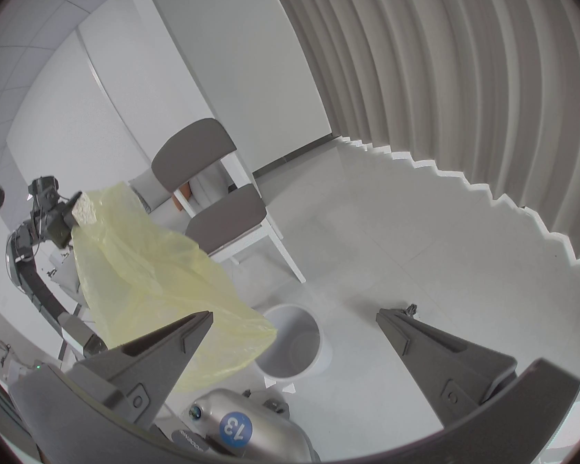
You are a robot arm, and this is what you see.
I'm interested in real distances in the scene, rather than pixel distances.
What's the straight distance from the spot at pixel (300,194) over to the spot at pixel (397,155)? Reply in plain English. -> Around 0.89 m, point to point.
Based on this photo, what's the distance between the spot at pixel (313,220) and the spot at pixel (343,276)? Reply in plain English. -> It comes to 0.46 m.
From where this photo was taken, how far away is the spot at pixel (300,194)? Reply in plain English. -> I'd estimate 1.44 m.
